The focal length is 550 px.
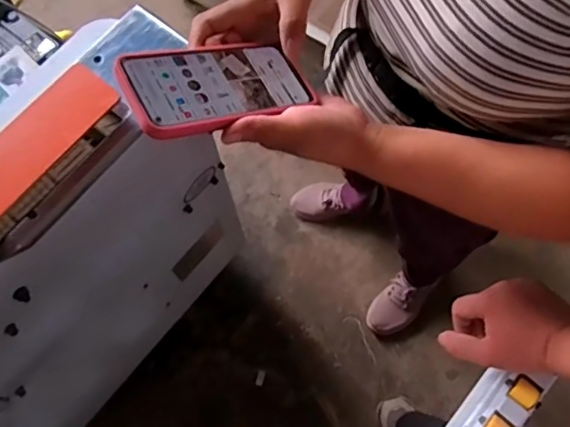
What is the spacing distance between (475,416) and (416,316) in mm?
844

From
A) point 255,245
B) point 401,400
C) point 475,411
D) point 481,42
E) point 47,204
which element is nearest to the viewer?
point 481,42

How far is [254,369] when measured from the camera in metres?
1.433

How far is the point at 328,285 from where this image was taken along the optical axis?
1.490 metres

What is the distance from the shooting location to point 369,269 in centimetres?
149.0

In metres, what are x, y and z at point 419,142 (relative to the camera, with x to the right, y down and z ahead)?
(0.117, -0.061, 0.481)

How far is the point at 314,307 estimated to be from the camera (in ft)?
4.837

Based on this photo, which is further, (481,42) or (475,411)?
(475,411)

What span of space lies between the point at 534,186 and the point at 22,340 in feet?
2.546

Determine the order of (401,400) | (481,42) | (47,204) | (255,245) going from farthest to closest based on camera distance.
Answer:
1. (255,245)
2. (401,400)
3. (47,204)
4. (481,42)

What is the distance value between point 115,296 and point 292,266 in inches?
23.81

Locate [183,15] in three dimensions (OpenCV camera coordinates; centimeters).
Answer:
(-33.8, -65.6, 185.0)

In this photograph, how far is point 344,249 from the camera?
1.506 meters

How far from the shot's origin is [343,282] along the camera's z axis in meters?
1.488

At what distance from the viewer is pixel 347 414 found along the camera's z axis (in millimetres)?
1370

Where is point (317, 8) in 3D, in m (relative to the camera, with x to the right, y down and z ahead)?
(0.072, -0.450, 1.231)

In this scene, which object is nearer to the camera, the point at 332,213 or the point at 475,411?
the point at 475,411

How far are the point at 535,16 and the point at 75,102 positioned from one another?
0.507 m

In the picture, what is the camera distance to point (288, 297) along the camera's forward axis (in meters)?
1.486

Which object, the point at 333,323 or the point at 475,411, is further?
the point at 333,323

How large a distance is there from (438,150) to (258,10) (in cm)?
20.0

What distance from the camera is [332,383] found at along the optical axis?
140.4 cm

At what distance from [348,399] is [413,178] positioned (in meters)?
1.029
